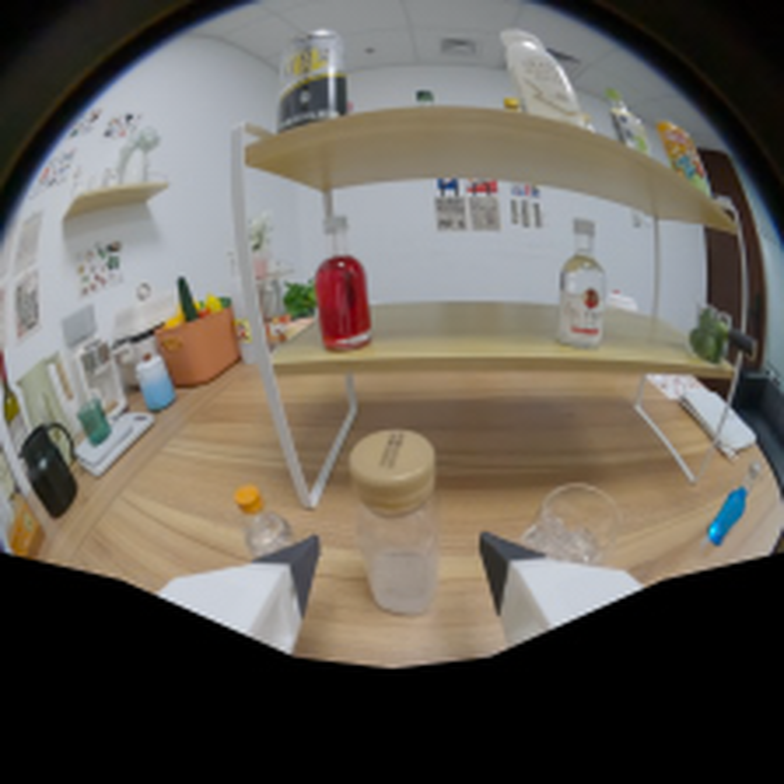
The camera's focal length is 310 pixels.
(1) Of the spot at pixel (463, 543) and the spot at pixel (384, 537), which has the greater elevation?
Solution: spot at pixel (384, 537)
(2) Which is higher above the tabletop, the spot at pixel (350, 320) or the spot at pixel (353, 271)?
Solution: spot at pixel (353, 271)
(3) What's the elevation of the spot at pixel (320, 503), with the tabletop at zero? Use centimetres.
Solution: 0.0
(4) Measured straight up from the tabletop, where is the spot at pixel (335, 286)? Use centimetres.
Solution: 20.8
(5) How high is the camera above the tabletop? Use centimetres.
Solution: 22.9
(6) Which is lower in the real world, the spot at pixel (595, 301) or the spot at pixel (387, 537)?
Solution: spot at pixel (387, 537)
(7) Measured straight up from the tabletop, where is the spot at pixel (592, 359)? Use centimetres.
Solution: 15.8
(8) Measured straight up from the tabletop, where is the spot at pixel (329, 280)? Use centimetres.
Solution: 21.3
